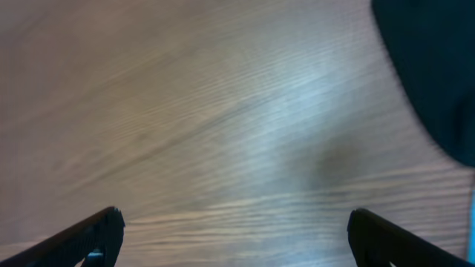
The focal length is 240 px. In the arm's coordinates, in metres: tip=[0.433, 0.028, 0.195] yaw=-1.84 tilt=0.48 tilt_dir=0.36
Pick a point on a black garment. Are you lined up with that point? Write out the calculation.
Black garment: at (426, 26)
Where the gripper would land: (285, 155)
Error right in the picture ≈ 0.132 m
Error up in the picture ≈ 0.133 m
Picture right, in the arm's axes = (cos(yaw), sin(yaw)) = (cos(-1.84), sin(-1.84)) = (-0.266, -0.964)
Picture up, in the arm's axes = (-sin(yaw), cos(yaw)) = (0.964, -0.266)
Move = error right · picture right + error up · picture up = 0.132 · (-0.266, -0.964) + 0.133 · (0.964, -0.266) = (0.093, -0.163) m
Goal = tip + move = (0.433, 0.028) + (0.093, -0.163) = (0.526, -0.135) m
Length of the move = √(0.093² + (-0.163)²) = 0.188 m
Lined up (within 0.02 m)? 0.188 ≥ 0.02, so no
